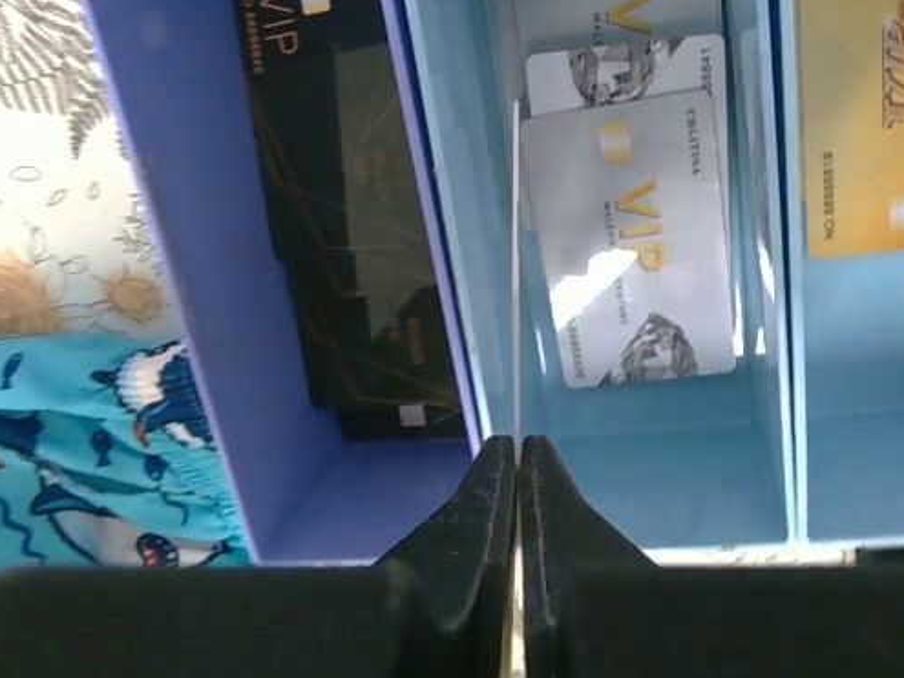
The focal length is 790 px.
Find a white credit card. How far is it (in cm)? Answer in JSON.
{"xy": [620, 159], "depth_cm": 22.6}
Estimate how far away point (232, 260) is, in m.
0.221
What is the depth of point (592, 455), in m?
0.243
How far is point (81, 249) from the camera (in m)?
0.279
